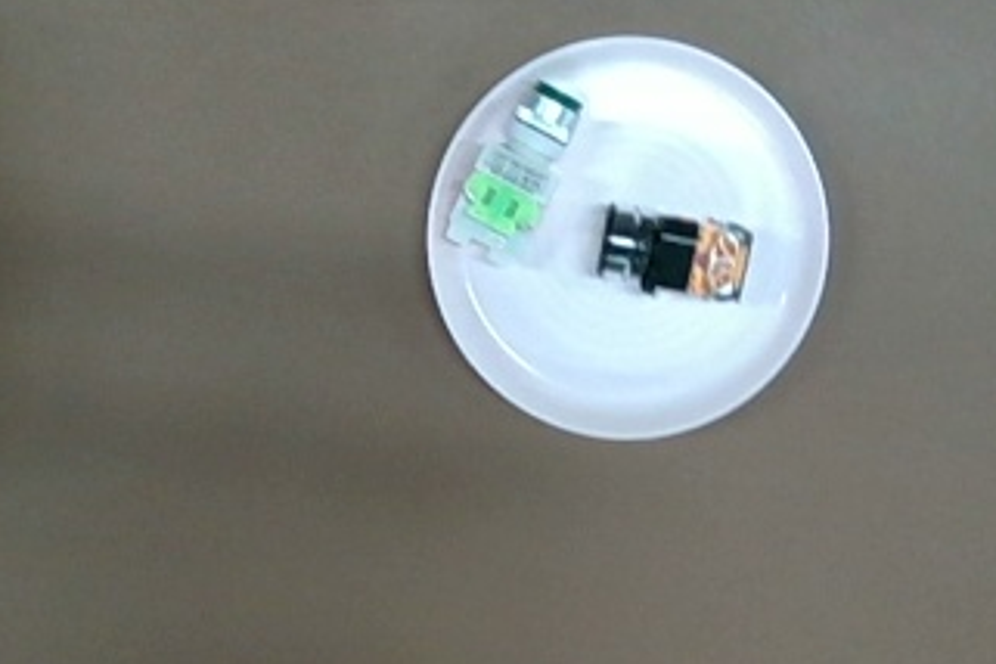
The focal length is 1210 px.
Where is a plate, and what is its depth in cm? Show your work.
Position in the image: (615, 361)
Edges: (626, 38), (626, 439)
Size in the image = 439 − 38 = 401 px
Real size ≈ 18.5 cm
Distance = focal length × real size ÷ size in the image = 1210 × 18.5 ÷ 401 = 55.8 cm
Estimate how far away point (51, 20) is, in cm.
55.8
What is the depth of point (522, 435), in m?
0.58
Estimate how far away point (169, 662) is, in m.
0.61
